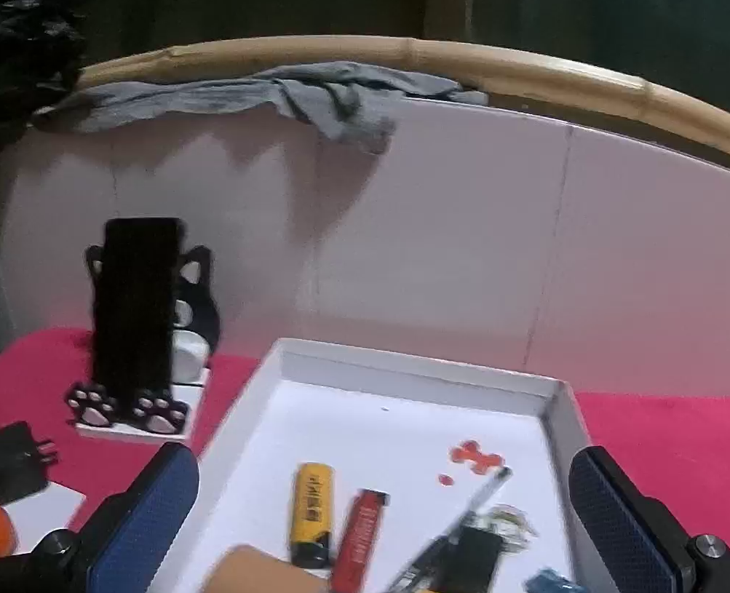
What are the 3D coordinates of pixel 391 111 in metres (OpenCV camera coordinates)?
(0.018, -0.137, 0.311)

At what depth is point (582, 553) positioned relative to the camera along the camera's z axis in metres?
0.230

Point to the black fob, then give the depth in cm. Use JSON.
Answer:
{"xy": [471, 562], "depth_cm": 21.6}

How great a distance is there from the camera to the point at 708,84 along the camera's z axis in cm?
44.2

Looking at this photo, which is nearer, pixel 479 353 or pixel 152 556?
pixel 152 556

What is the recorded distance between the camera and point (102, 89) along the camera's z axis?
0.321m

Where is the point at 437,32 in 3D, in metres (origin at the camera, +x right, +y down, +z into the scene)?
(0.069, -0.266, 0.389)

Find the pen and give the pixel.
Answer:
(447,532)

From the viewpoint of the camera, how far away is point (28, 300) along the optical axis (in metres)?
0.418

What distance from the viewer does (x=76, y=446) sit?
0.938ft

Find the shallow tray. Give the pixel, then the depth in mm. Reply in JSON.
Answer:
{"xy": [563, 426], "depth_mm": 329}

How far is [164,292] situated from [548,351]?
33.9 cm

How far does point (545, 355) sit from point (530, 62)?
26.8 cm

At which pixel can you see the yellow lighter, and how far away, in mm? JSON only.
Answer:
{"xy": [314, 513], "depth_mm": 250}

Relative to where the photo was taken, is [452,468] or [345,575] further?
[452,468]

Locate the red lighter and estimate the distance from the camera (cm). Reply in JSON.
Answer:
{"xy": [361, 543], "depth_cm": 23.5}

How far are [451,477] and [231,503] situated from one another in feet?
0.513

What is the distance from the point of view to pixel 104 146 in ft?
1.139

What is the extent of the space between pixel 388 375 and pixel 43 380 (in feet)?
1.098

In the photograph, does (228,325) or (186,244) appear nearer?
(186,244)

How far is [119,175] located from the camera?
14.09 inches

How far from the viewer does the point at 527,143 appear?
32.6 cm
